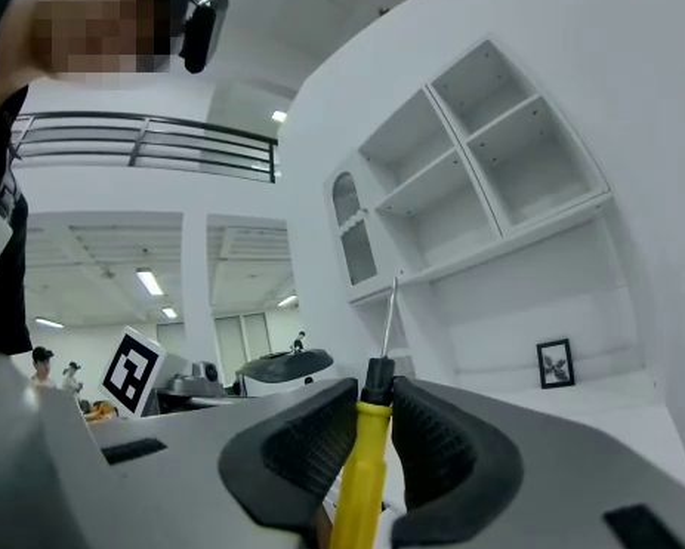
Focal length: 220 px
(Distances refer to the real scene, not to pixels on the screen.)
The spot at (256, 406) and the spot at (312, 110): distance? around 8.1 feet
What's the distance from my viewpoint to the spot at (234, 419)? around 0.2 feet
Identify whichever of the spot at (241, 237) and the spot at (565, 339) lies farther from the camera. the spot at (241, 237)
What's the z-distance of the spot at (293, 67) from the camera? around 8.8 feet
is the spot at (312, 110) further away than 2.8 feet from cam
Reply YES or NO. YES
